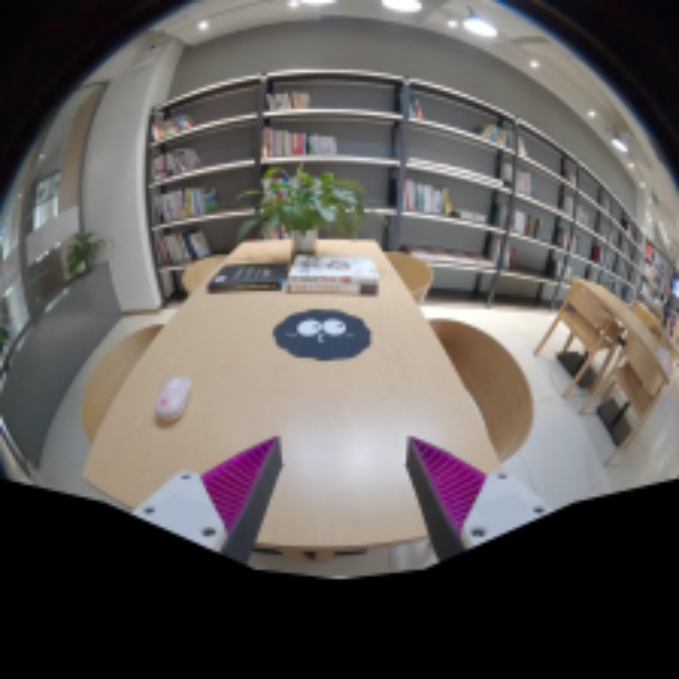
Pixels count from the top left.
| the potted plant at pixel column 304, row 207 depth from viewpoint | 30.5 inches |
| the spot at pixel column 240, row 341 distance from viewpoint | 22.3 inches |
| the wooden chair at pixel column 486, row 371 vs the spot at pixel column 228, row 528 farther | the wooden chair at pixel column 486, row 371 |
| the white mouse at pixel column 174, row 395 to the potted plant at pixel column 304, row 207 straight line | 26.5 inches |
| the white mouse at pixel column 174, row 395 camera distance | 14.9 inches |
